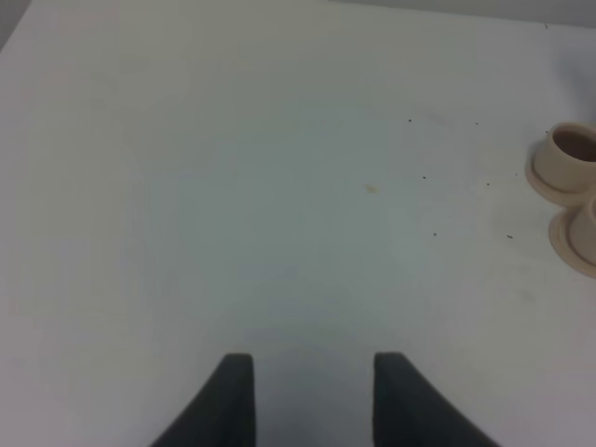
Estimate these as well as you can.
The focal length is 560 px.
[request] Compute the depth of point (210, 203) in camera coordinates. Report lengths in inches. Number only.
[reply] 13.5
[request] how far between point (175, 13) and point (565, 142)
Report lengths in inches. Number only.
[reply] 12.2
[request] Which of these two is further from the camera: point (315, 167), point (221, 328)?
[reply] point (315, 167)
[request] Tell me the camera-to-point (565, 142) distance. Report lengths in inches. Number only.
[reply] 14.5
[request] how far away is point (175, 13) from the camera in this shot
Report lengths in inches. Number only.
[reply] 18.1
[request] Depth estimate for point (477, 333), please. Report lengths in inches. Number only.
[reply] 11.9
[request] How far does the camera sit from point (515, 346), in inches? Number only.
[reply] 11.7
